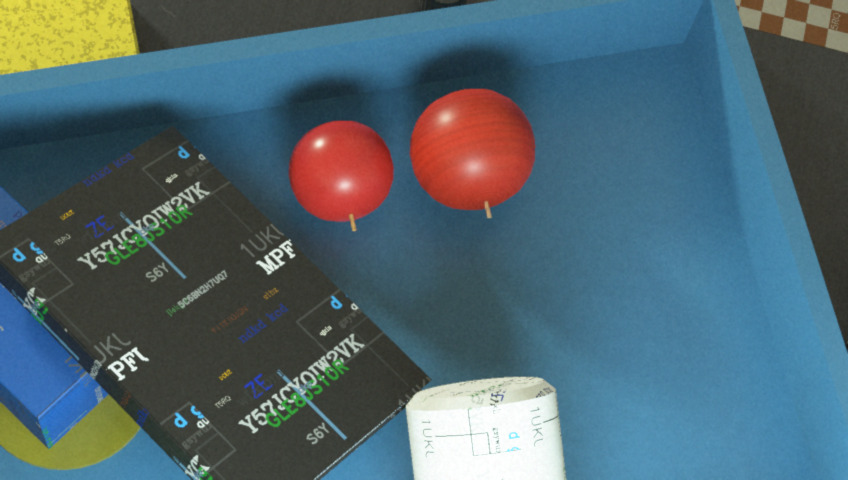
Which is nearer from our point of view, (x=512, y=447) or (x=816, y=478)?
(x=512, y=447)

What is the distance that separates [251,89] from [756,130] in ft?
1.029

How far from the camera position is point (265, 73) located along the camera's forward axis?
112.2 centimetres

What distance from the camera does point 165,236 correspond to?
105.4cm

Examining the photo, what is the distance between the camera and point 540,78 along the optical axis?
3.914 ft

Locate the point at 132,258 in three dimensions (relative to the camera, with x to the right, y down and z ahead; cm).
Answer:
(-16.6, 1.1, 103.7)

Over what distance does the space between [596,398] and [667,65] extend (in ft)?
0.784

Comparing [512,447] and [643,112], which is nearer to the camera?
[512,447]

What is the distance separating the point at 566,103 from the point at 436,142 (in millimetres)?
131

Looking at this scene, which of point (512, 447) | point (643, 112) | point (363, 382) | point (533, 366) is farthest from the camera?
point (643, 112)

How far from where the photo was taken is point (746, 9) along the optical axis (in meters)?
2.328

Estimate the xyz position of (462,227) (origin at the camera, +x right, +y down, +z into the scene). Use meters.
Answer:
(0.024, -0.008, 1.147)

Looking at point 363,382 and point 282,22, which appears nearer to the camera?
point 363,382

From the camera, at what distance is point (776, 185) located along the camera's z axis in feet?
3.605

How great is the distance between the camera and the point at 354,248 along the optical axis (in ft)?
3.725

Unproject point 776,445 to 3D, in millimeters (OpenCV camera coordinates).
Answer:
(216, 126, 1112)

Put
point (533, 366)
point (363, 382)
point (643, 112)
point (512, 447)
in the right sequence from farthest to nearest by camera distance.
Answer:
1. point (643, 112)
2. point (533, 366)
3. point (363, 382)
4. point (512, 447)

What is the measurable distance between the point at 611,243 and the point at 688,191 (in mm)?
64

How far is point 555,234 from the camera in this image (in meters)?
1.152

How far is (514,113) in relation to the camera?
3.623ft

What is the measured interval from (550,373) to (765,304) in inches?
5.74

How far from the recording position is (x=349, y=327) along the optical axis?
1.064 meters

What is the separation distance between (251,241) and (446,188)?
123mm
